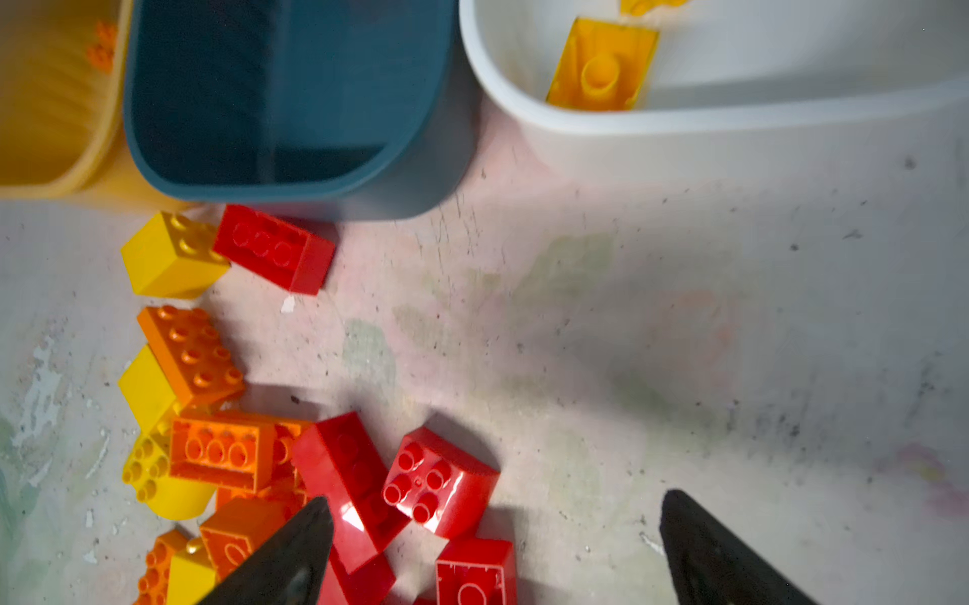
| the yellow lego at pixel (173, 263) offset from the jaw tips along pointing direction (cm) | 13.1 |
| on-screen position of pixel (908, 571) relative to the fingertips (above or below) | below |
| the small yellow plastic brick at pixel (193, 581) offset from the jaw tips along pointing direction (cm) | 4.2 |
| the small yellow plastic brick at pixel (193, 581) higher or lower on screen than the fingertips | lower |
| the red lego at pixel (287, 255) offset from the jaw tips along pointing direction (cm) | 12.5 |
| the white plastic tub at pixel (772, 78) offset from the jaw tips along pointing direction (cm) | 11.2 |
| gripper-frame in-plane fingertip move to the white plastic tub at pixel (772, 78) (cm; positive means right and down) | (12.3, -10.7) |
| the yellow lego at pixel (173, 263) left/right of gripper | left |
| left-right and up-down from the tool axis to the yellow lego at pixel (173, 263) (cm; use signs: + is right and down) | (-18.5, -2.3) |
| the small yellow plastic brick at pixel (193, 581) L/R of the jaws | left |
